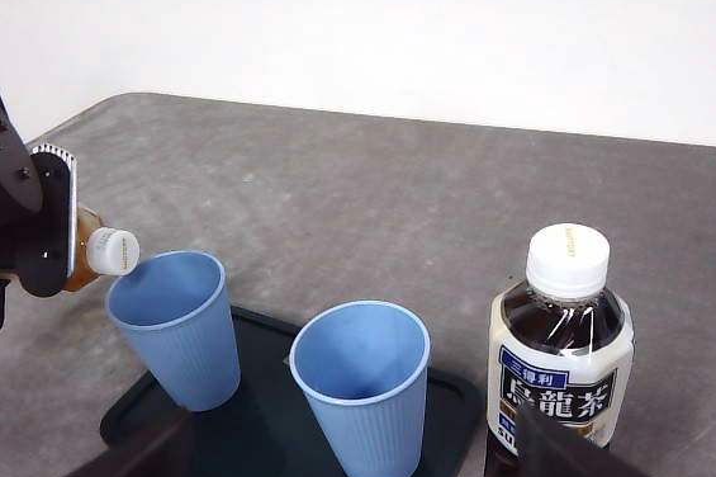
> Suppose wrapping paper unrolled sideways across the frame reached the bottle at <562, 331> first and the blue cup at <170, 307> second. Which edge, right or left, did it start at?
Right.
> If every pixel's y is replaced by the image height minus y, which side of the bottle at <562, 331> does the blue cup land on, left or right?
Left.
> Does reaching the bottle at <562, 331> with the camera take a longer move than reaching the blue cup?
No.
